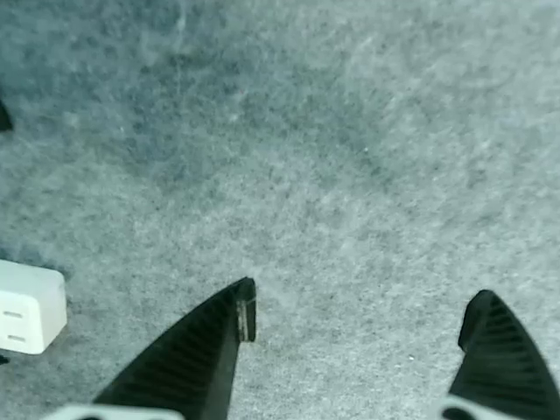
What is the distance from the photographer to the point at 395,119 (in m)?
0.133

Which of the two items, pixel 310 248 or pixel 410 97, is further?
pixel 310 248

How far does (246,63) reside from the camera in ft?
0.412

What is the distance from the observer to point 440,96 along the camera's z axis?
5.13 inches

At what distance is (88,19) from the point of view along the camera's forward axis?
120 mm

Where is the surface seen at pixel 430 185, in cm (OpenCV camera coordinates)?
(5.0, -0.9, 14.3)

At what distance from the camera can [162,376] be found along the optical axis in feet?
0.275

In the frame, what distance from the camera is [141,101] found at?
0.130m

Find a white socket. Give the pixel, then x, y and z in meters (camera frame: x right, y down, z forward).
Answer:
[31, 306], at (-0.095, 0.035, 0.144)

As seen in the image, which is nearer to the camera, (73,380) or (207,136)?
(207,136)

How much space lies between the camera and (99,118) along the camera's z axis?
0.132m

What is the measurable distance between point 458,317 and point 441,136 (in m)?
0.081

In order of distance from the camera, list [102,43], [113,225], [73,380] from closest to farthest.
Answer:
[102,43] < [113,225] < [73,380]

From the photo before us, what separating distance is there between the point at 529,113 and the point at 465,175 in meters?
0.028

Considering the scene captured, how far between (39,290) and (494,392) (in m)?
0.151

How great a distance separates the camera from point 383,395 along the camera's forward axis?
18.9 centimetres

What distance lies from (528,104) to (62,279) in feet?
0.604

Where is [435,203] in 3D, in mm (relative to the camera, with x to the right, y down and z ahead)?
(54, -3, 146)
